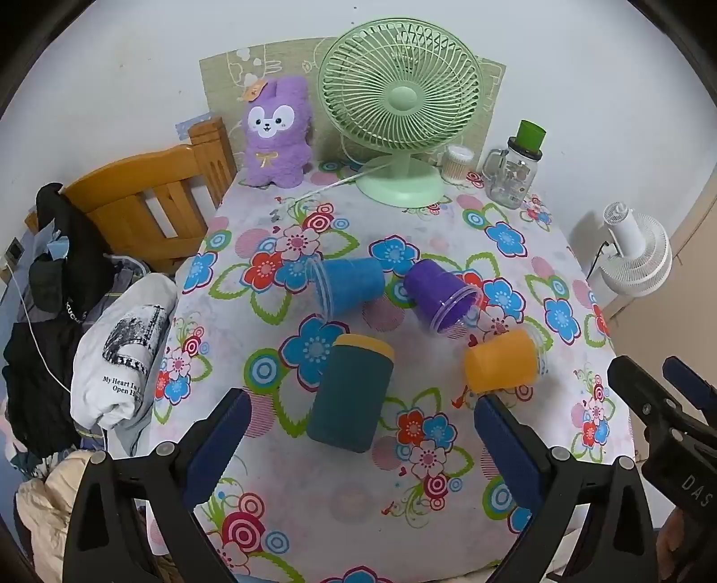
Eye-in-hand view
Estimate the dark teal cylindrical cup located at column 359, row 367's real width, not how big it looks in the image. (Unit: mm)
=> 63 mm
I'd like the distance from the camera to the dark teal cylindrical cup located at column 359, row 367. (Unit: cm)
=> 25.6 cm
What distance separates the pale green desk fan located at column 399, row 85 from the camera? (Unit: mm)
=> 244 mm
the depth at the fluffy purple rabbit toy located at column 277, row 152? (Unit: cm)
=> 42.3 cm
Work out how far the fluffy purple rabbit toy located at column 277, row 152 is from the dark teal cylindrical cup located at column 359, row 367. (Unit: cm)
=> 40.9 cm
